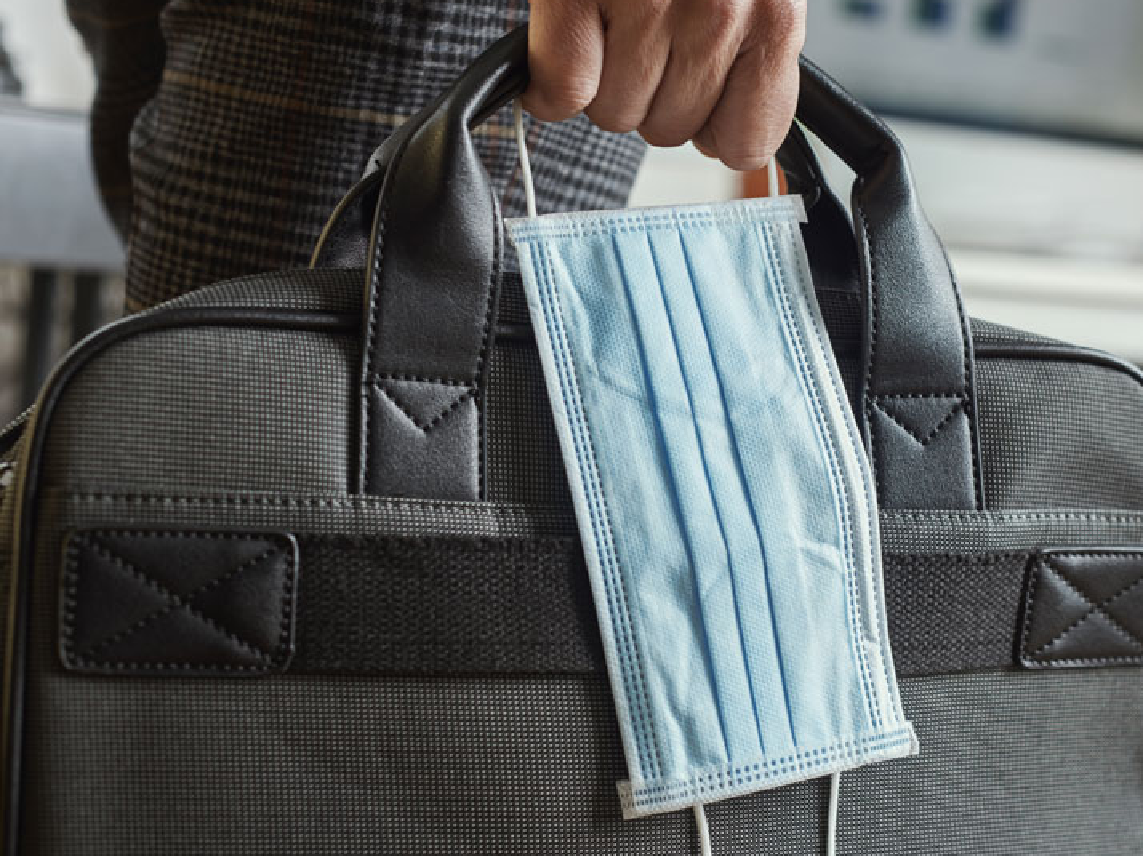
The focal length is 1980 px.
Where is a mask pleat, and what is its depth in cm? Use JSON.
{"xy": [735, 471], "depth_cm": 64.0}
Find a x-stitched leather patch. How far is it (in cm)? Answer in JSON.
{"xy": [178, 602], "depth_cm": 57.2}
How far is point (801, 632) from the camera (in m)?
0.638
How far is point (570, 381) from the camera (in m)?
0.623
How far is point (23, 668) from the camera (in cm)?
56.3
